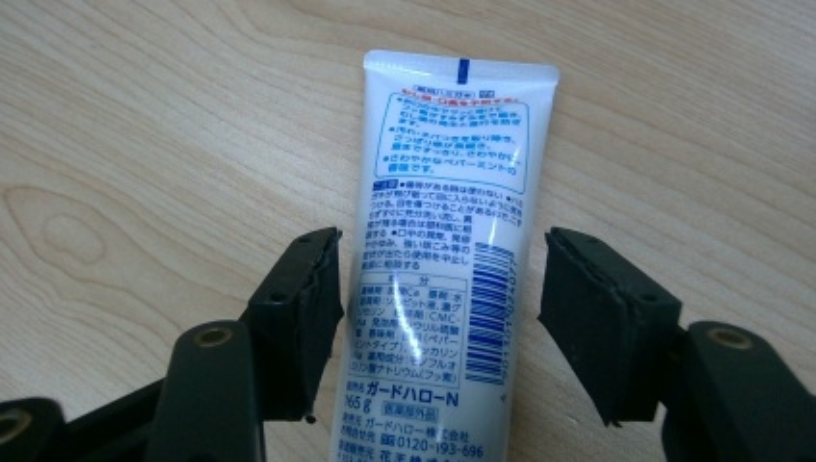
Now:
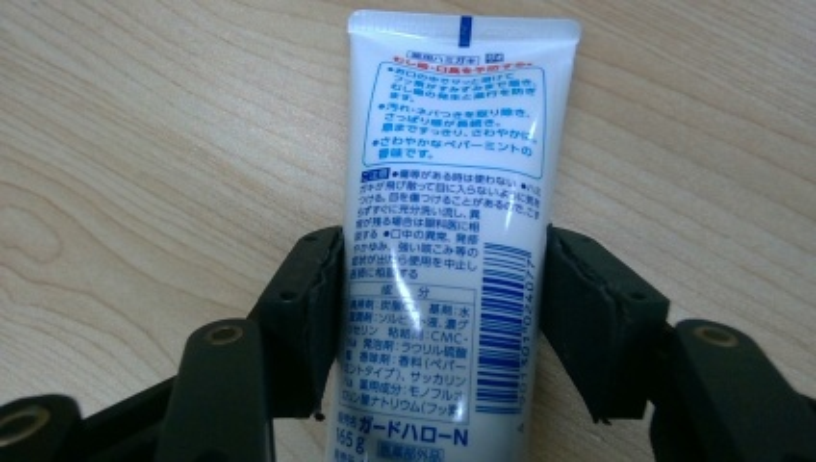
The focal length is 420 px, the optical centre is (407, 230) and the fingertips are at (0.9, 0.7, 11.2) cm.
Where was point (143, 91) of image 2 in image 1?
[181, 118]
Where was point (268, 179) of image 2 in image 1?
[286, 193]
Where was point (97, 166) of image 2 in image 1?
[139, 181]
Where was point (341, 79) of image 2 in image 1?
[352, 109]
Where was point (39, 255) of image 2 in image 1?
[85, 256]
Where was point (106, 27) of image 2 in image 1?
[153, 66]
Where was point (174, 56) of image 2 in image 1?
[209, 89]
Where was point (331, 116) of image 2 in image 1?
[342, 140]
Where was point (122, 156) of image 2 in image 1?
[161, 173]
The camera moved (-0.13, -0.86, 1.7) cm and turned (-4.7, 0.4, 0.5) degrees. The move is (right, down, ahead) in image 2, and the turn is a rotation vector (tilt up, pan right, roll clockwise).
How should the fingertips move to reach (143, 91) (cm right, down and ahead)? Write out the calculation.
Match in image 1: (181, 118)
Lens distortion: small
Without the rotation = (181, 118) rotated by (4.7, -0.4, -0.5) degrees = (170, 82)
Shift in x = 170 - 143 = 27 px
Pixels from centre = 170 - 407 = -237 px
Depth = (focal length * move right - pixels from centre * move ahead) / shift = (420 * (-0.13) - (-237) * 1.7) / 27 = (-54.6 - (-402.9)) / 27 = 348.3 / 27 = 12.9 cm
Right of the camera = (x - centre x) * depth / focal length = (143 - 407) * 12.9 / 420 = -8.1 cm
Down from the camera = (y - centre y) * depth / focal length = (91 - 230) * 12.9 / 420 = -4.3 cm
Offset = (right, down, depth) - fingertips = (-8.1, -4.3, 12.9) - (0.9, 0.7, 11.2) = (-9.0, -5.0, 1.7) cm
Between the fingers? no
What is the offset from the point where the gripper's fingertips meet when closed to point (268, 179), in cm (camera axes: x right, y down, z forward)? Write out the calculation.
Match in image 1: (286, 193)
Lens distortion: small
Without the rotation = (286, 193) rotated by (4.7, -0.4, -0.5) degrees = (281, 159)
Shift in y = 159 - 179 = -20 px
Pixels from centre = 159 - 230 = -71 px
Depth = (focal length * move down - pixels from centre * move ahead) / shift = (420 * (-0.86) - (-71) * 1.7) / (-20) = (-361.2 - (-120.7)) / (-20) = -240.5 / (-20) = 12.0 cm
Right of the camera = (x - centre x) * depth / focal length = (268 - 407) * 12.0 / 420 = -4.0 cm
Down from the camera = (y - centre y) * depth / focal length = (179 - 230) * 12.0 / 420 = -1.5 cm
Offset = (right, down, depth) - fingertips = (-4.0, -1.5, 12.0) - (0.9, 0.7, 11.2) = (-4.9, -2.2, 0.8) cm
Between the fingers? maybe
